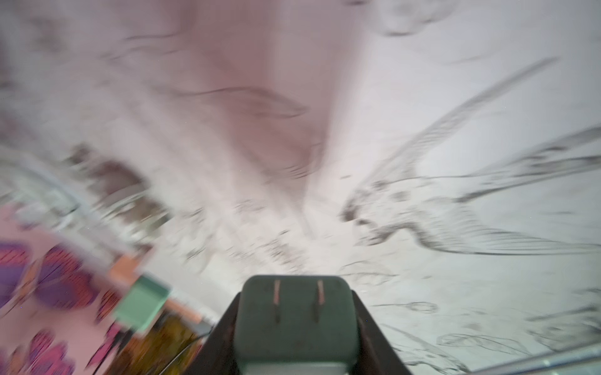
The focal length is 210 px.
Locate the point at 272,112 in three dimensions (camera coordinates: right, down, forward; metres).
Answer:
(-0.012, -0.035, 0.112)

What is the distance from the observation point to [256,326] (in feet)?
0.219

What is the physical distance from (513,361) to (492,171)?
21.1cm

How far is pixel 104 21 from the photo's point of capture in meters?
0.109

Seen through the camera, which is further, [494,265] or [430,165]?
[494,265]

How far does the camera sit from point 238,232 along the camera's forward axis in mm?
197

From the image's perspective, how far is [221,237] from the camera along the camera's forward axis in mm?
214

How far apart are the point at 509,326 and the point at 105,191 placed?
336 mm

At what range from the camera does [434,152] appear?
99 millimetres

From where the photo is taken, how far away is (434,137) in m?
0.095

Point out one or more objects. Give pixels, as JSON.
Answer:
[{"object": "green plug adapter", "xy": [298, 320]}]

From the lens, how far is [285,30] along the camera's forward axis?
0.087 m

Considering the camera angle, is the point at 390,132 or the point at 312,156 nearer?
the point at 390,132

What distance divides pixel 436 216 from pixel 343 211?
0.173 ft

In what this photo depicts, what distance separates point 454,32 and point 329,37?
0.142 feet

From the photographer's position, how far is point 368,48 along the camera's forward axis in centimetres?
8.3

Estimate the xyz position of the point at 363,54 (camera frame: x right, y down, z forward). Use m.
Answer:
(0.027, -0.048, 0.084)

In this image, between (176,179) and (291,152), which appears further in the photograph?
(176,179)
